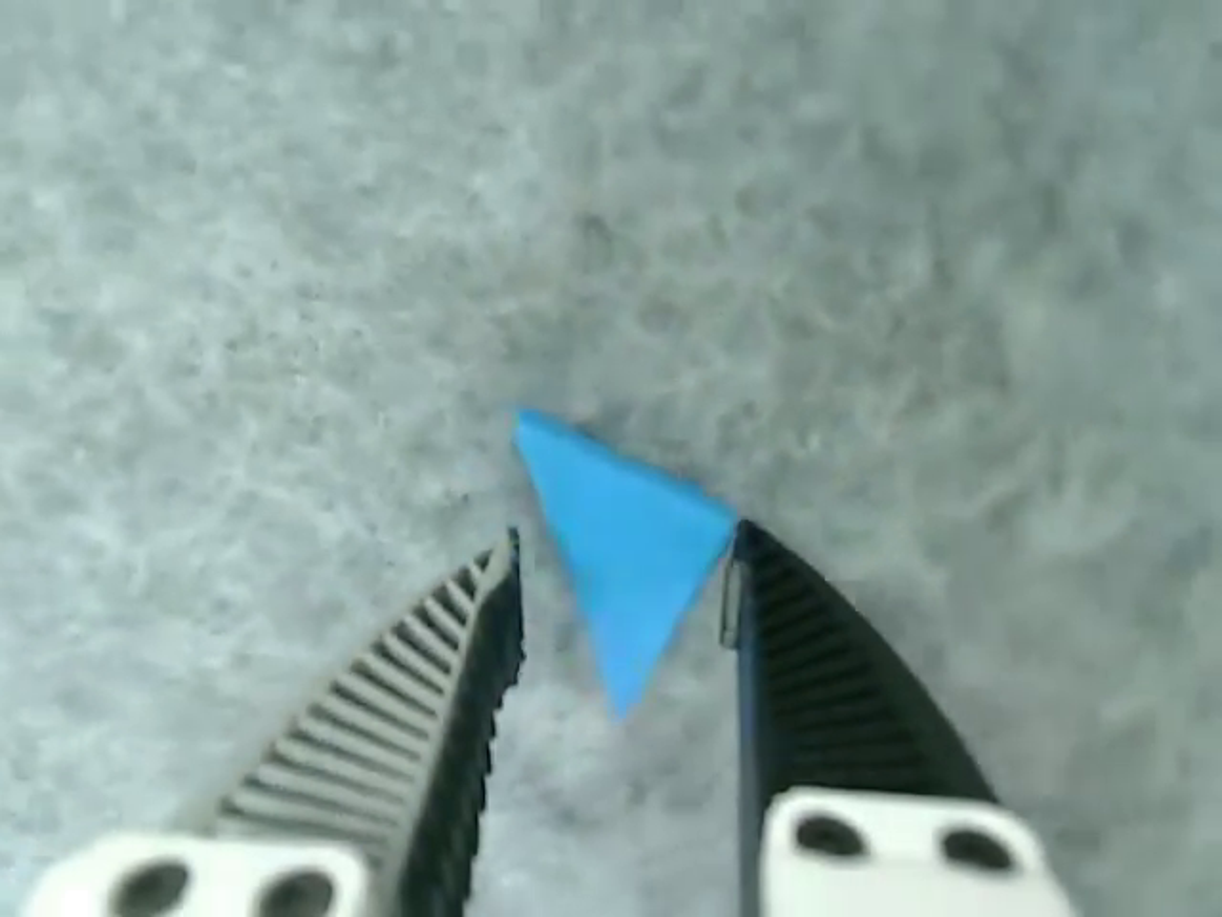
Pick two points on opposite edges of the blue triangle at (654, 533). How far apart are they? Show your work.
Actual size ≈ 2.4 cm
Edge pixels: (566, 565), (729, 506)
Apparent size = √((729 − 566)² + (565 − 506)²) = 173 px
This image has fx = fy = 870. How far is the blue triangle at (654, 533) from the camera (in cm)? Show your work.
Distance = focal length × actual size / apparent size = 870 × 2.4 / 173 = 12.1 cm
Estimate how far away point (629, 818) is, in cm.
13.7
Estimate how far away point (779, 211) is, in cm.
10.7
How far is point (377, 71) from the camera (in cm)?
10.1
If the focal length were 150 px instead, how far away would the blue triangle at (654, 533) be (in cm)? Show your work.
Distance = focal length × actual size / apparent size = 150 × 2.4 / 173 = 2.1 cm
